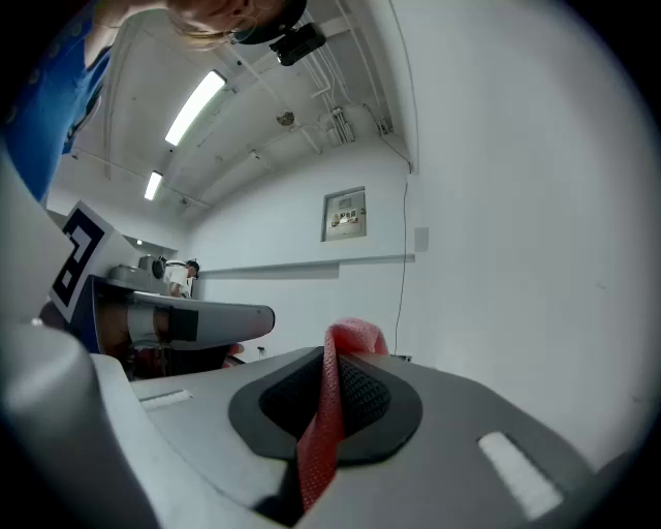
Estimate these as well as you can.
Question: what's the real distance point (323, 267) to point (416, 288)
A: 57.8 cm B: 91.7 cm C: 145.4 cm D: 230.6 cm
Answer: B: 91.7 cm

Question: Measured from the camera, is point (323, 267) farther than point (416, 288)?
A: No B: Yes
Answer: B: Yes

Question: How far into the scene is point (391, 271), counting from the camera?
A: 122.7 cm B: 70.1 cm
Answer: A: 122.7 cm

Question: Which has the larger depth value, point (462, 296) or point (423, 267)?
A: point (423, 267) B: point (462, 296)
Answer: A: point (423, 267)

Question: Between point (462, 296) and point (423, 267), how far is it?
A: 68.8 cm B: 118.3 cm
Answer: A: 68.8 cm

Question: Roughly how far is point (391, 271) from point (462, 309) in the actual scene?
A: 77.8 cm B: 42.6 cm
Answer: A: 77.8 cm

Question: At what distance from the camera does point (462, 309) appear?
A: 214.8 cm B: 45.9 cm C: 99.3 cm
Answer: B: 45.9 cm

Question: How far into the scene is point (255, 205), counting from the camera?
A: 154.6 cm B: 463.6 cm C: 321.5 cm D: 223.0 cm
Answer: D: 223.0 cm

